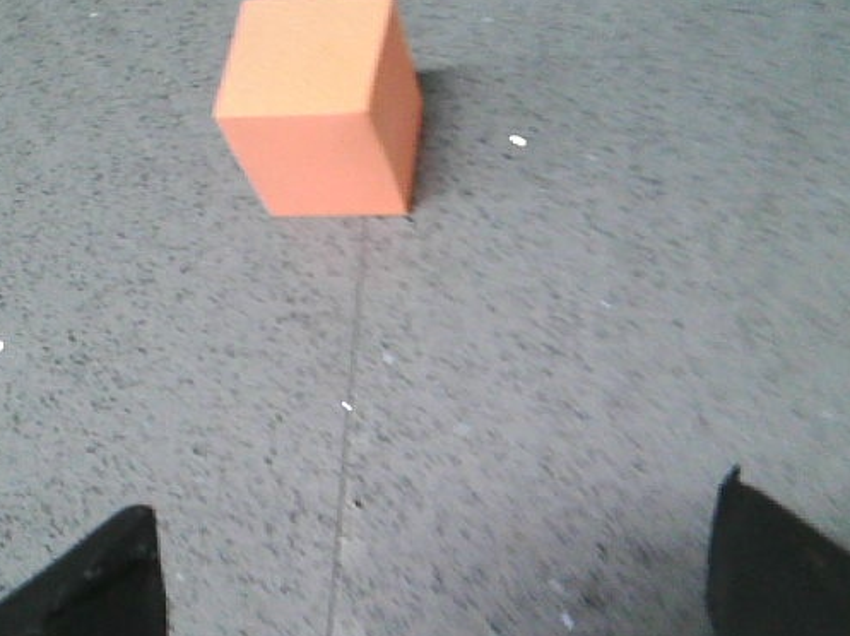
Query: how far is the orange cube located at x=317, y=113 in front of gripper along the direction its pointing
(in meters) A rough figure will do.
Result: 0.21
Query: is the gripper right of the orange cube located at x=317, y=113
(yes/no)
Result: yes
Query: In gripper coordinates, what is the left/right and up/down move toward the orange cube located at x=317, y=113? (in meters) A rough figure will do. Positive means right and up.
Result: -0.04, 0.04
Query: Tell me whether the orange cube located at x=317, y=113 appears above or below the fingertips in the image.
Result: above
